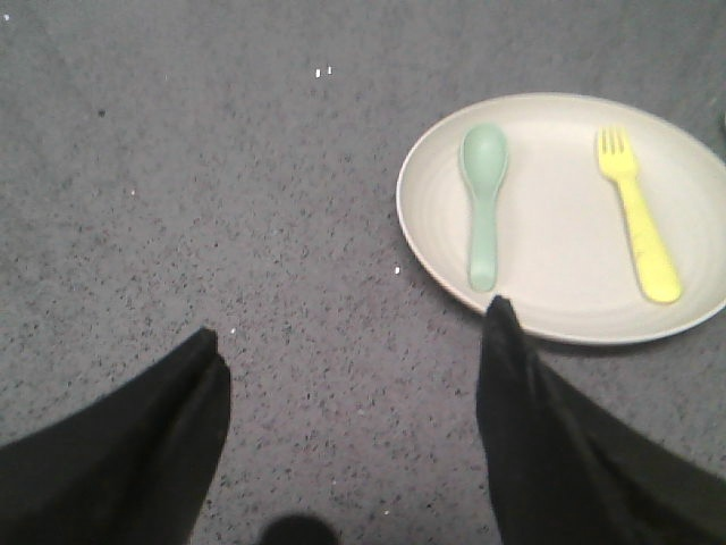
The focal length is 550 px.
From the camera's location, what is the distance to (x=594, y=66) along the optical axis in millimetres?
506

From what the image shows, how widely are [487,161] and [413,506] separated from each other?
0.787ft

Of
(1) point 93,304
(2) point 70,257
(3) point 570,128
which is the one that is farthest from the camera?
(3) point 570,128

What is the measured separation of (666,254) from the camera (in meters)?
0.354

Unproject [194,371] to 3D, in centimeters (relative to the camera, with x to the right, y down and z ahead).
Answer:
(-2.9, 2.1, 9.6)

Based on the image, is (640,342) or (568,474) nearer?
(568,474)

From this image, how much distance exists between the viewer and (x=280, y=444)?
30.6 cm

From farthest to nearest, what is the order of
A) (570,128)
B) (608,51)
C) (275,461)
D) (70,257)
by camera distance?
1. (608,51)
2. (570,128)
3. (70,257)
4. (275,461)

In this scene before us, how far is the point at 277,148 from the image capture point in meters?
0.463

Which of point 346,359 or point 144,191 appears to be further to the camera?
point 144,191

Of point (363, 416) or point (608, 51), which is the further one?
point (608, 51)

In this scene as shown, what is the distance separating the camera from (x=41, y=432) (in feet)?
0.243

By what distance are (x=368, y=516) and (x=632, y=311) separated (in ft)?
0.654

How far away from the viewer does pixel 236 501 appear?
289 millimetres

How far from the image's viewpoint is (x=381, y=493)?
0.286 m

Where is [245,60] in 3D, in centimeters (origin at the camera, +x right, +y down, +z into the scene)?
(-11.6, -18.3, 54.9)

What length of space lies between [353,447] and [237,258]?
158 mm

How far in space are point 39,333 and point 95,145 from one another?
18.5cm

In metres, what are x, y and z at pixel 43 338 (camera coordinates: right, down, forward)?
(-0.205, 0.058, 0.358)

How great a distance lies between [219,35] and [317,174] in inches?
9.63

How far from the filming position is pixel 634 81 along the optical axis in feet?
1.601

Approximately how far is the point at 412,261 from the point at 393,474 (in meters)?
0.141

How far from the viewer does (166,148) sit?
0.471 metres
